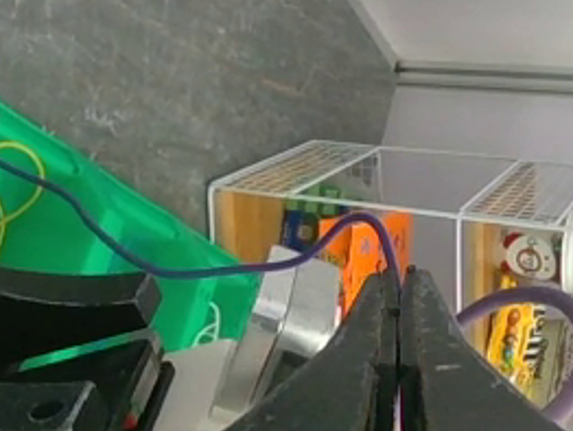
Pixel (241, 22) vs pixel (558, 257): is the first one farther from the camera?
Yes
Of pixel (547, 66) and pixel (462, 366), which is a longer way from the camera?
Pixel (547, 66)
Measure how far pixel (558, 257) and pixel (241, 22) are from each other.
Approx. 14.2 in
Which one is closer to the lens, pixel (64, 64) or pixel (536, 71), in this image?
Pixel (64, 64)
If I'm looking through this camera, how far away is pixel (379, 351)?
Approx. 4.2 in
